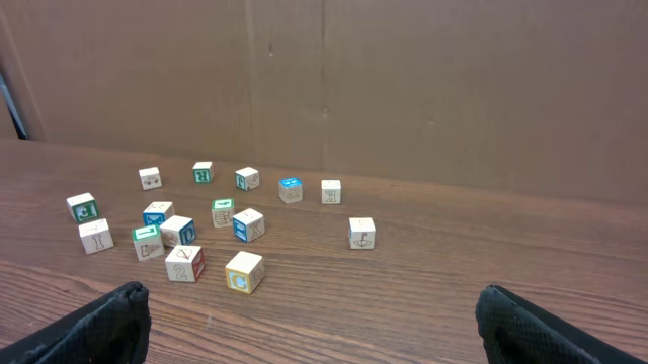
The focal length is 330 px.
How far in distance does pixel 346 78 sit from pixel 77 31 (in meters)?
0.604

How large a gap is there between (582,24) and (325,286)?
49.5cm

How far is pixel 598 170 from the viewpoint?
1.702 feet

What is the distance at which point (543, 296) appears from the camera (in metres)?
0.344

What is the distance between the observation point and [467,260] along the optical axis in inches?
15.73

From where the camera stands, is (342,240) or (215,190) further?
(215,190)

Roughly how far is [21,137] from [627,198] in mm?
1384

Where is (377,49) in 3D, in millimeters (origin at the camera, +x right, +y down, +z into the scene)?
(92, -215, 535)

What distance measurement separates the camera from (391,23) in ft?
1.686

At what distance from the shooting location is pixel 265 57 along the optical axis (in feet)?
1.951

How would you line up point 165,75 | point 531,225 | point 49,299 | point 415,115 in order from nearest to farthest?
point 49,299 < point 531,225 < point 415,115 < point 165,75

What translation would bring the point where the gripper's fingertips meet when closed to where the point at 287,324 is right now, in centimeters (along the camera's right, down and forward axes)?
(-3.2, 10.2, 21.7)

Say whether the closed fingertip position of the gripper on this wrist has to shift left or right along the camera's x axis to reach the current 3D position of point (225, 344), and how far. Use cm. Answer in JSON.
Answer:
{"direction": "left", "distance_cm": 8.5}

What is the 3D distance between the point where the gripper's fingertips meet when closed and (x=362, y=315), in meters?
0.250

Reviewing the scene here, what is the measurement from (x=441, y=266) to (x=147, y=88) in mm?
679

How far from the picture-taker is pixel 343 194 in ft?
1.847

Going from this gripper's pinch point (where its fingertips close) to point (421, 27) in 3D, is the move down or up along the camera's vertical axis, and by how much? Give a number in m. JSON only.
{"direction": "up", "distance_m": 0.271}

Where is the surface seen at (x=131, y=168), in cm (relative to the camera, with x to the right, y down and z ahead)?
(-38.6, -2.5, 66.4)

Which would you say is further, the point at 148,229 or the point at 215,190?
the point at 215,190

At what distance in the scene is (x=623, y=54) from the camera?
0.451m

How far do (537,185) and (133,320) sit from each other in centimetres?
62.9

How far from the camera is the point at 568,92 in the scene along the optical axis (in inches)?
19.13

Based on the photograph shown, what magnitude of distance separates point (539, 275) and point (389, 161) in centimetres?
30.3

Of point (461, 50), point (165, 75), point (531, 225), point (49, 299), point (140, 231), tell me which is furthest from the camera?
point (165, 75)

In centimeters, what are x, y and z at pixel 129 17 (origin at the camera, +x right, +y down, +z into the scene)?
(-38.3, -32.5, 64.9)

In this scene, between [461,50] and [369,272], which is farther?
[461,50]

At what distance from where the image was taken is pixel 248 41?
0.593 metres
